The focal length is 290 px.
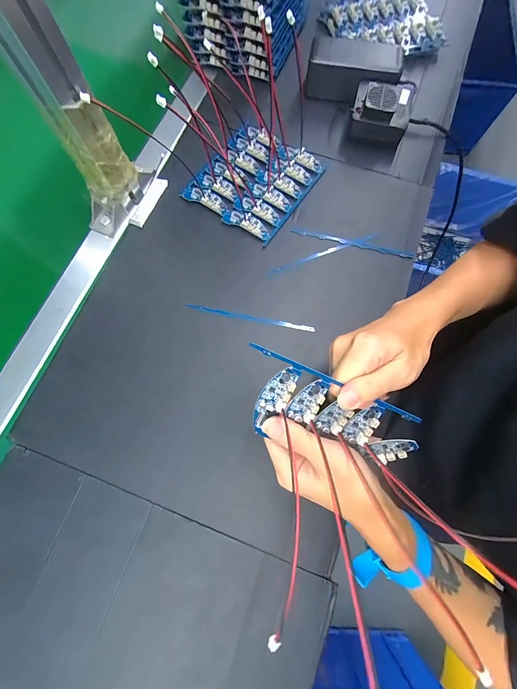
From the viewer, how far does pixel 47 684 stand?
0.866 ft

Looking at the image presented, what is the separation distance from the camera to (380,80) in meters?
0.396

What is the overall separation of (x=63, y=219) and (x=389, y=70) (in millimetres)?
788

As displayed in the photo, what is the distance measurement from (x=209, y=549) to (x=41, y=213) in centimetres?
86.1

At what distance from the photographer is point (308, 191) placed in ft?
1.312

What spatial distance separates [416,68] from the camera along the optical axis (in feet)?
1.474

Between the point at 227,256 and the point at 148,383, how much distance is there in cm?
19.1

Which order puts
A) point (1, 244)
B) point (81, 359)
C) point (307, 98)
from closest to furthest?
point (81, 359) < point (307, 98) < point (1, 244)

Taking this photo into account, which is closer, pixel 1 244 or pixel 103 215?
pixel 103 215

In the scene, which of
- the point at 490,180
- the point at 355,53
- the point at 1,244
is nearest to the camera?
the point at 355,53

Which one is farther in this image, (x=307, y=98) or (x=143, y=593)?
(x=307, y=98)

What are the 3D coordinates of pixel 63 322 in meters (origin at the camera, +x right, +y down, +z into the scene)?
(-0.245, -0.027, 0.367)

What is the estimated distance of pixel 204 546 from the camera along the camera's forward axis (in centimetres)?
28.5

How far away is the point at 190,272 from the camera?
38.7 centimetres

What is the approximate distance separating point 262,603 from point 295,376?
22.1 cm

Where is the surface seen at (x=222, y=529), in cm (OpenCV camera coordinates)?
(-3.6, 18.5, 29.2)

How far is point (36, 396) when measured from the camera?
0.323 m

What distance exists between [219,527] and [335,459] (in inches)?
5.94

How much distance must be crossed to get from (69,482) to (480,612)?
398 mm

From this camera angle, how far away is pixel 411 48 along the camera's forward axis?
439mm

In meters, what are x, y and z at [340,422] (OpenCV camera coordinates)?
(0.068, 0.064, 0.241)

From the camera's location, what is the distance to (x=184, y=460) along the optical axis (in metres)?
0.336

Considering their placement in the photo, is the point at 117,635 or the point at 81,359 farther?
the point at 81,359
